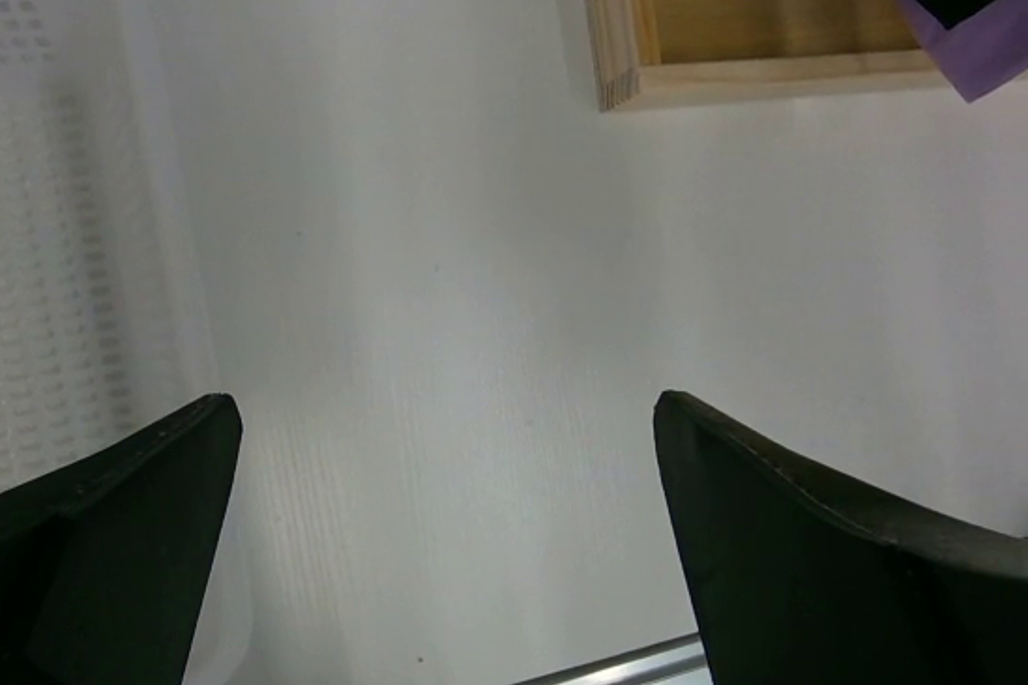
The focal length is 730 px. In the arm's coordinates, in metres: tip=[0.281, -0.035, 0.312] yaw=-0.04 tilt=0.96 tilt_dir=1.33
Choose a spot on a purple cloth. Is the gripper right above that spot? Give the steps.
Purple cloth: at (980, 55)
Spot straight below the gripper: (312, 380)
Gap right in the picture ≈ 0.357 m
Gap up in the picture ≈ 0.183 m
Picture right, in the arm's axes = (cos(yaw), sin(yaw)) = (cos(-0.04), sin(-0.04)) = (0.999, -0.040)
Picture up, in the arm's axes = (-sin(yaw), cos(yaw)) = (0.040, 0.999)
Move = gap right × picture right + gap up × picture up = 0.357 × (0.999, -0.040) + 0.183 × (0.040, 0.999) = (0.364, 0.169) m
New position = tip + move = (0.281, -0.035) + (0.364, 0.169) = (0.645, 0.134) m
Length of the move = √(0.364² + 0.169²) = 0.401 m
Lined up (within 0.02 m)? 0.401 ≥ 0.02, so no
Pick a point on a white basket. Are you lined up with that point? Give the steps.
White basket: at (19, 306)
Spot straight below the gripper: (312, 380)
Gap right in the picture ≈ -0.158 m
Gap up in the picture ≈ 0.041 m
Picture right, in the arm's axes = (cos(yaw), sin(yaw)) = (cos(-0.04), sin(-0.04)) = (0.999, -0.040)
Picture up, in the arm's axes = (-sin(yaw), cos(yaw)) = (0.040, 0.999)
Move = gap right × picture right + gap up × picture up = -0.158 × (0.999, -0.040) + 0.041 × (0.040, 0.999) = (-0.156, 0.047) m
New position = tip + move = (0.281, -0.035) + (-0.156, 0.047) = (0.125, 0.012) m
Length of the move = √((-0.156)² + 0.047²) = 0.163 m
Lined up (within 0.02 m)? 0.163 ≥ 0.02, so no
